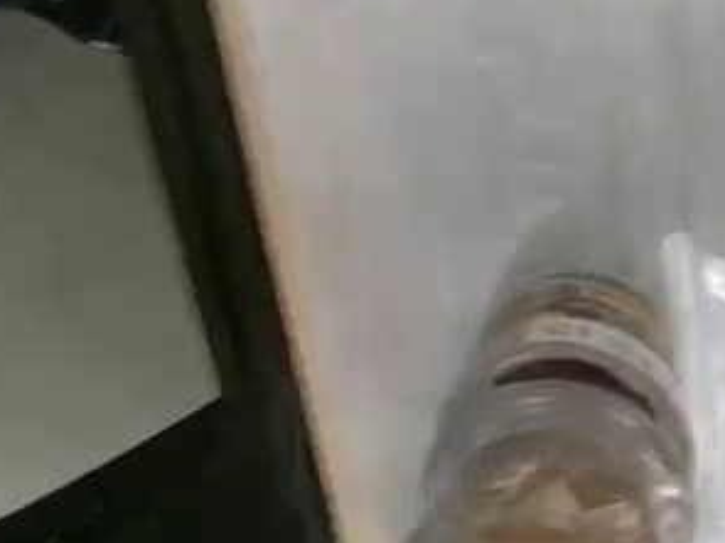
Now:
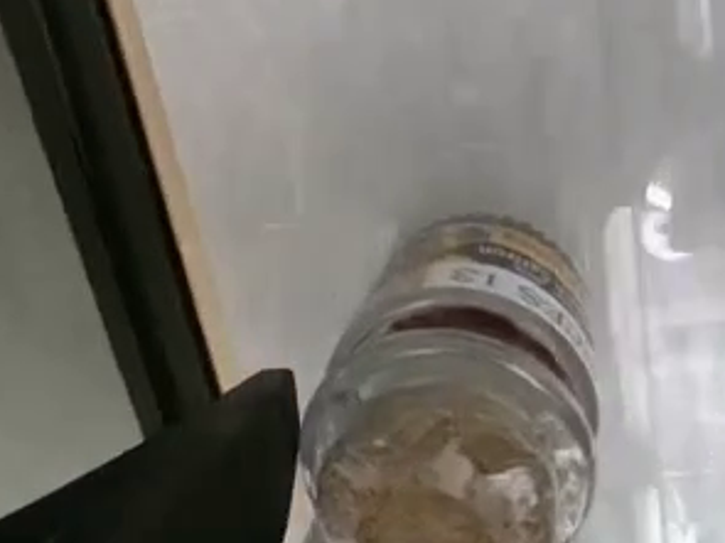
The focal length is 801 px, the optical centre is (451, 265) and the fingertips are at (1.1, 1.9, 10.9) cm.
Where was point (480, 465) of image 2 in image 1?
[586, 502]
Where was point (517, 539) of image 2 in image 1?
out of view
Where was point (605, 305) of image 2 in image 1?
[688, 346]
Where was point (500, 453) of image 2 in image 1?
[604, 490]
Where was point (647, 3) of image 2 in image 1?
[718, 51]
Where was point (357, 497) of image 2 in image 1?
[477, 534]
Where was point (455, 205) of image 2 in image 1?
[544, 250]
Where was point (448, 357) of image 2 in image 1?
[552, 405]
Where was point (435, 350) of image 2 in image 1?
[540, 399]
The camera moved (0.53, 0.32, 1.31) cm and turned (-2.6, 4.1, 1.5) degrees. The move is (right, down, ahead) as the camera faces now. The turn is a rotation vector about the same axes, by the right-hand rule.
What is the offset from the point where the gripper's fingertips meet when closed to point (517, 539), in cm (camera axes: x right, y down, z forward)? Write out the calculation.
In image 1: out of view, so can't triangulate
Estimated depth ≈ 9.6 cm
Right of the camera = (x - centre x) × depth / focal length = (517 - 451) × 9.6 / 801 = 0.8 cm
Down from the camera = (y - centre y) × depth / focal length = (539 - 265) × 9.6 / 801 = 3.3 cm
From the fingertips = (right, down, depth) - fingertips = (0.8, 3.3, 9.6) - (1.1, 1.9, 10.9) = (-0.3, 1.4, -1.3) cm
Between the fingers? yes
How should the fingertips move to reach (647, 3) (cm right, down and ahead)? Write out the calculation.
In image 1: (718, 51)
Lens distortion: small
Corrected for the turn = (718, 51) rotated by (2.6, -4.1, -1.5) degrees = (653, 10)
Shift in y = 10 - 3 = 7 px, too small to triangulate
Estimated depth ≈ 13.0 cm
Right of the camera = (x - centre x) × depth / focal length = (647 - 451) × 13.0 / 801 = 3.2 cm
Down from the camera = (y - centre y) × depth / focal length = (3 - 265) × 13.0 / 801 = -4.3 cm
From the fingertips = (right, down, depth) - fingertips = (3.2, -4.3, 13.0) - (1.1, 1.9, 10.9) = (2.1, -6.2, 2.1) cm
Between the fingers? no
